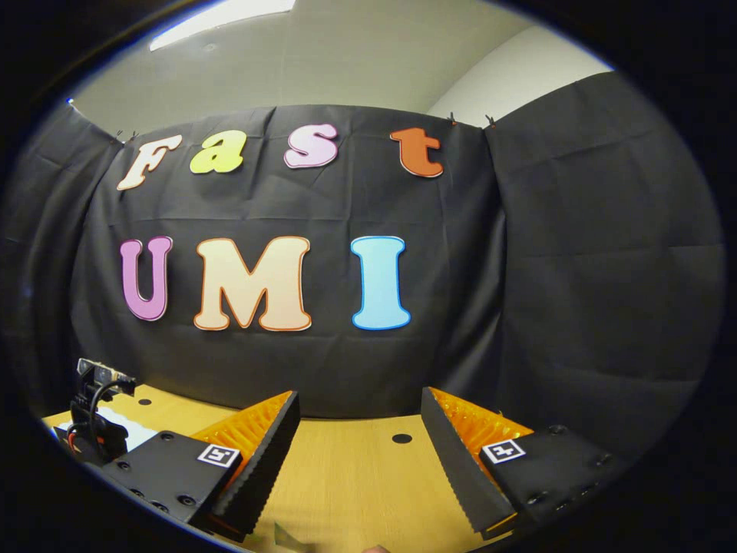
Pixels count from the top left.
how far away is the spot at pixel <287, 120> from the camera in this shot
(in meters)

0.741 meters

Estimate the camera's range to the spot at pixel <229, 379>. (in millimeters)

606 millimeters

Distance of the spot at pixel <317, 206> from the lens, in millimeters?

724 millimeters

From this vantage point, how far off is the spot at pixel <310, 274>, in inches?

27.3 inches

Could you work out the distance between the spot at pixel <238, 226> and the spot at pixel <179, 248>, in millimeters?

221 millimeters

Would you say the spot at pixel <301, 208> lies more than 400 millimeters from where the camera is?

Yes

